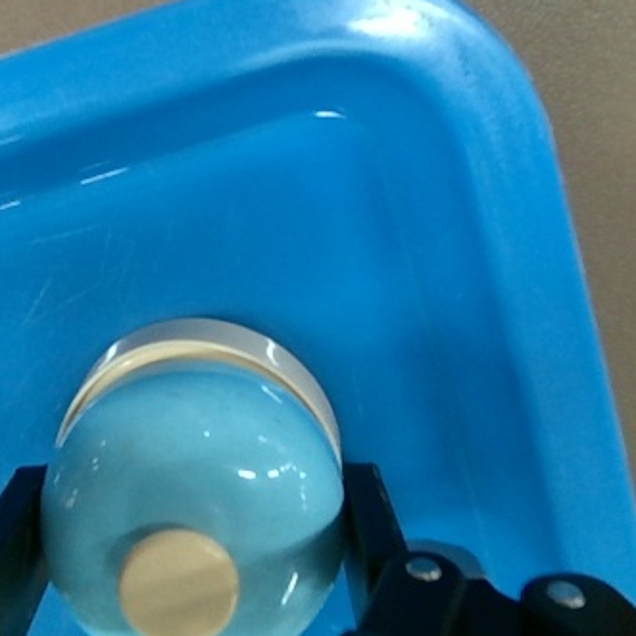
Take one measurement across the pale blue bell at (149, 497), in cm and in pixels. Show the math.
Physical size ≈ 5.5 cm
Edge pixels: (43, 497), (342, 497)
Size in the image = 342 − 43 = 299 px
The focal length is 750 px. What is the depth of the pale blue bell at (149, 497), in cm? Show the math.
Distance = focal length × physical size / size in the image = 750 × 5.5 / 299 = 13.8 cm
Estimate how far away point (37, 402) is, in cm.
16.2
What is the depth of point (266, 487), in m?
0.128
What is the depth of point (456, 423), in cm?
15.6
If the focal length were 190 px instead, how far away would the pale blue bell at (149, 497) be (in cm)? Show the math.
Distance = focal length × physical size / size in the image = 190 × 5.5 / 299 = 3.5 cm
